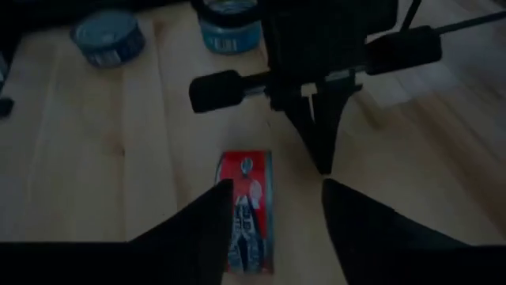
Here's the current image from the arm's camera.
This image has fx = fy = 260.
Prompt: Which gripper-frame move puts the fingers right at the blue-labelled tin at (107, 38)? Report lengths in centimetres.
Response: Left by 20 centimeters, then up by 7 centimeters, then forward by 26 centimeters.

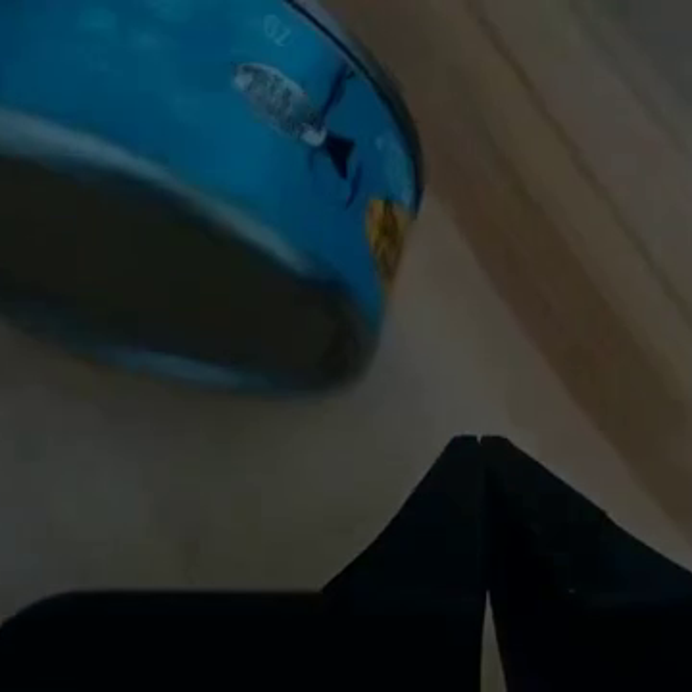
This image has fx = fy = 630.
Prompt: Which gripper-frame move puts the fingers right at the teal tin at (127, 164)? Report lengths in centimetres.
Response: Left by 4 centimeters, then up by 5 centimeters, then back by 2 centimeters.

